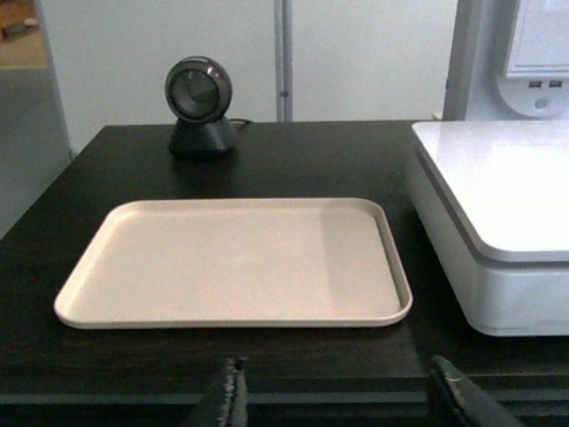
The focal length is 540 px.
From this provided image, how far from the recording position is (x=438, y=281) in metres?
0.48

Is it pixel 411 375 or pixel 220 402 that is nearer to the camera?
pixel 220 402

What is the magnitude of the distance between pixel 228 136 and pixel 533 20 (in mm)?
406

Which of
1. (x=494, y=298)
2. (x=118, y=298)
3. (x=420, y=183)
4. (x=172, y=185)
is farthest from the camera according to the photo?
(x=172, y=185)

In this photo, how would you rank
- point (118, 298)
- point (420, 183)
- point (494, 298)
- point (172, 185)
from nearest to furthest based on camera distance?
point (494, 298)
point (118, 298)
point (420, 183)
point (172, 185)

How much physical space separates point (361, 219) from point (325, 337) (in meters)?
0.19

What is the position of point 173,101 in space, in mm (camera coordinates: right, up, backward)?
(-151, 153, -751)

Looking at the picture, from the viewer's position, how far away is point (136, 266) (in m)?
0.52

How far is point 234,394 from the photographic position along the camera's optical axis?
0.09 meters

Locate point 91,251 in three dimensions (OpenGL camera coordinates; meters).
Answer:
(-0.187, -0.037, -0.524)

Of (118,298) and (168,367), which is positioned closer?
(168,367)

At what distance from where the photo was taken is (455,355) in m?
0.40

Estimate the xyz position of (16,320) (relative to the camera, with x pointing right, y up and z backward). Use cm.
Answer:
(-22.7, -9.1, -45.2)

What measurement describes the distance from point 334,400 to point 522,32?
18.02 inches

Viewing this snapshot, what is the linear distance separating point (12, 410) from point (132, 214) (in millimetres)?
257

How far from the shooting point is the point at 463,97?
2.265 ft

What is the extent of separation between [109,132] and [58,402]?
0.55 meters

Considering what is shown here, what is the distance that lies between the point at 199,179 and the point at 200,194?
1.83 inches

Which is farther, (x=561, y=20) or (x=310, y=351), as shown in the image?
(x=561, y=20)

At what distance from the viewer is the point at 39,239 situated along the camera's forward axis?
57.3 cm

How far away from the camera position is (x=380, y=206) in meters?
0.62

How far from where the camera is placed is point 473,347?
405mm

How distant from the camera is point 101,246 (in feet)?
1.78
